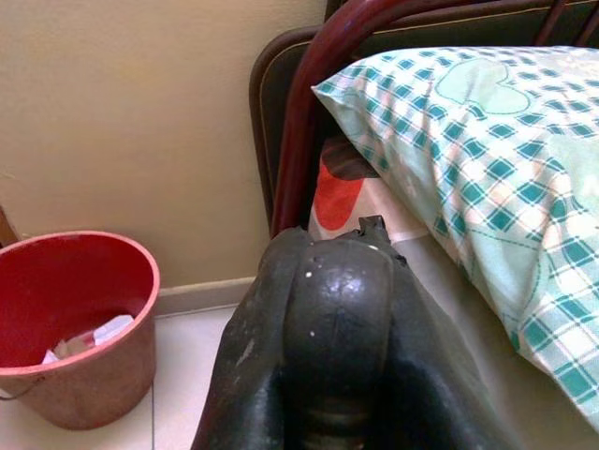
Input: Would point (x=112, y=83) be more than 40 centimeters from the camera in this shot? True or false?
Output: True
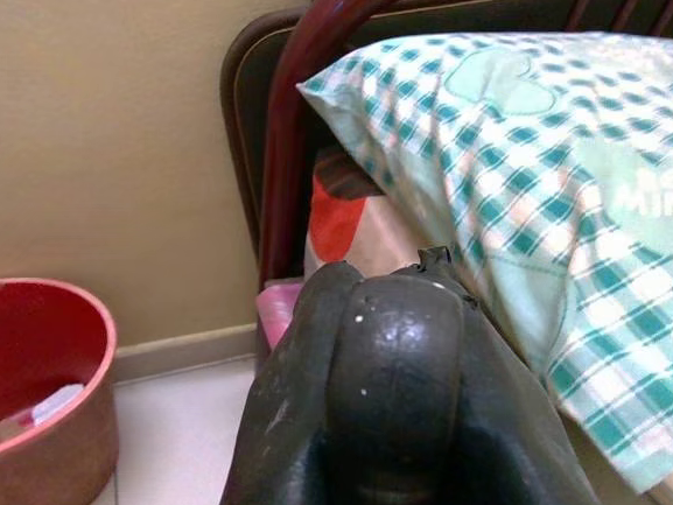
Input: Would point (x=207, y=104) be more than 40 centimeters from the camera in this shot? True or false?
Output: True
